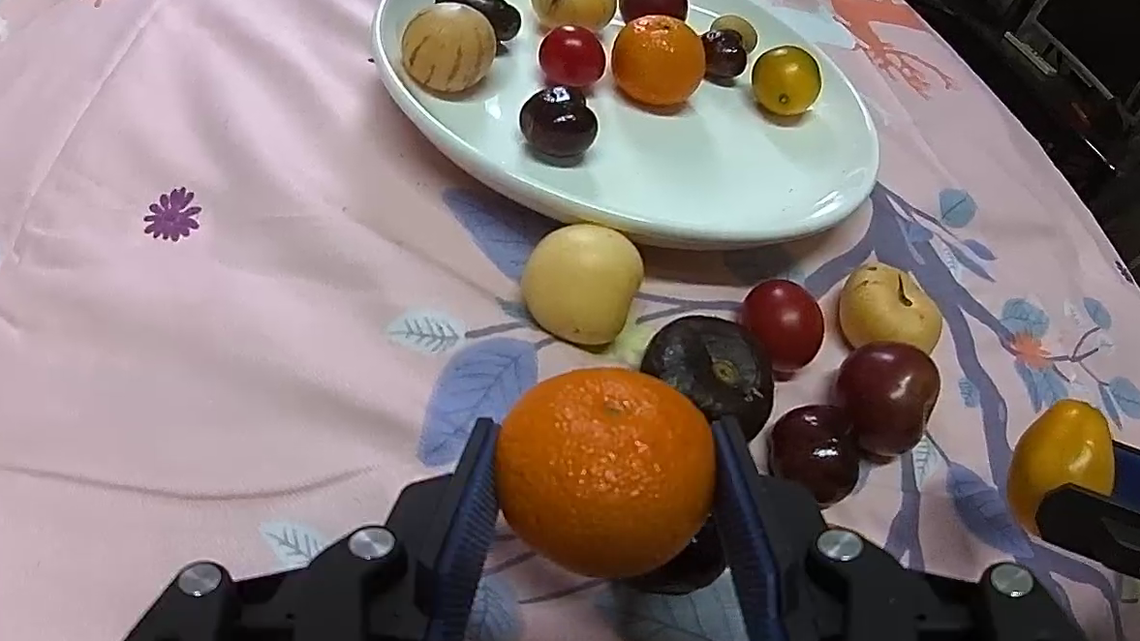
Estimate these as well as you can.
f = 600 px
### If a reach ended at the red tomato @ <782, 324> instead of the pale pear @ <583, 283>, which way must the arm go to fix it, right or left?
left

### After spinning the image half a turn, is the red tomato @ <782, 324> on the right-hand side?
no

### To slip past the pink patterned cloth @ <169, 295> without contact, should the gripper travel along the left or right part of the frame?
right

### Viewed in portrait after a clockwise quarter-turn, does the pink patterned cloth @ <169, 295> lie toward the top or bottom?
top

